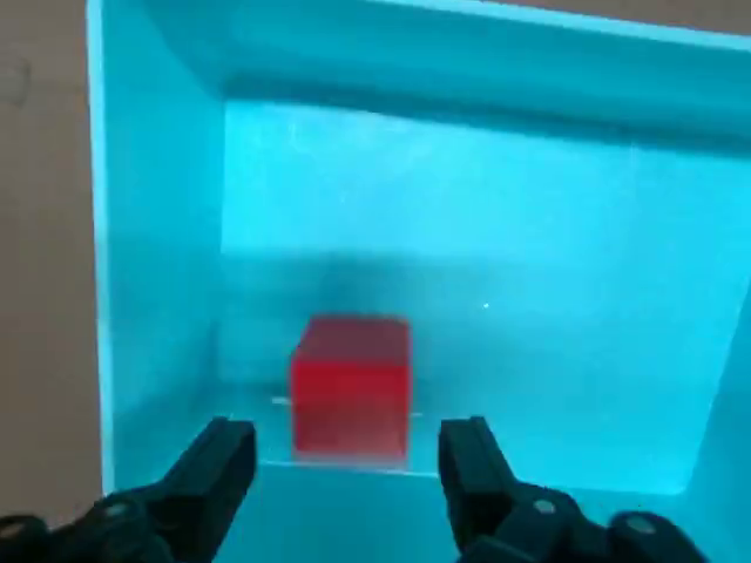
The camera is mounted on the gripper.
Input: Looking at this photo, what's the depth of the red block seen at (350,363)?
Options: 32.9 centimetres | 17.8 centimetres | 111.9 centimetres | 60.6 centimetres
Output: 17.8 centimetres
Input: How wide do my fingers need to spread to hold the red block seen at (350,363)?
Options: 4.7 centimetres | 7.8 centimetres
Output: 4.7 centimetres
